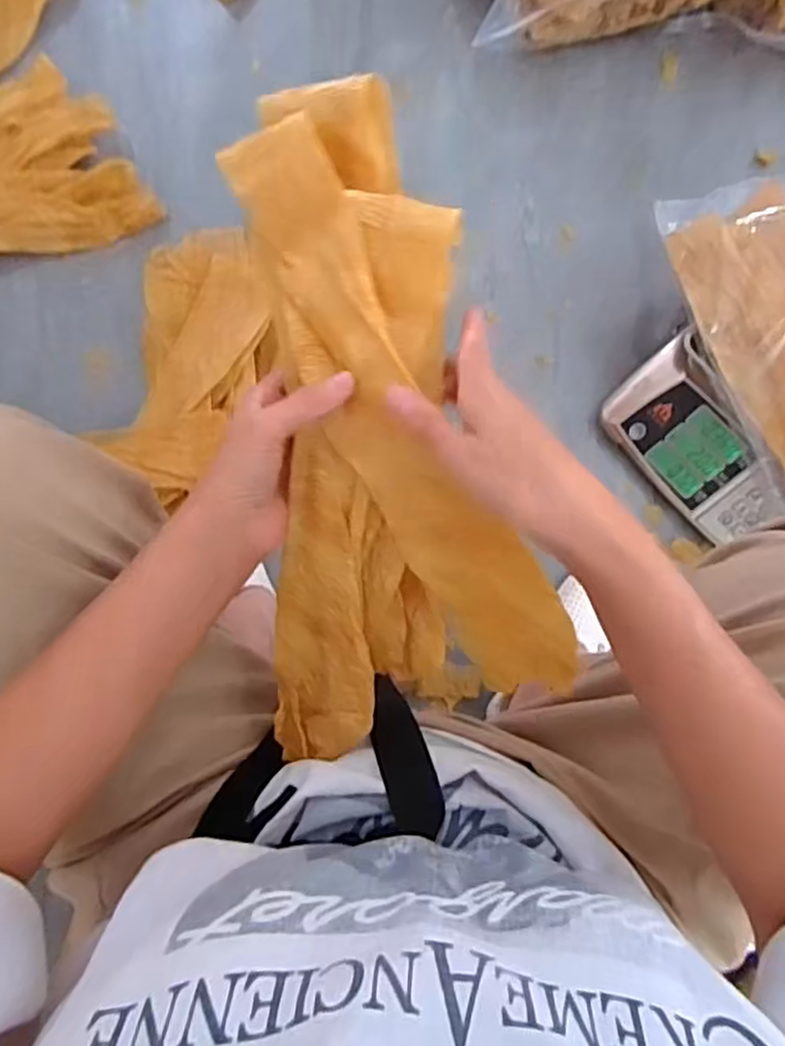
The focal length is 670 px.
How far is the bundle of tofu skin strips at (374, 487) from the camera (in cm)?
38.8
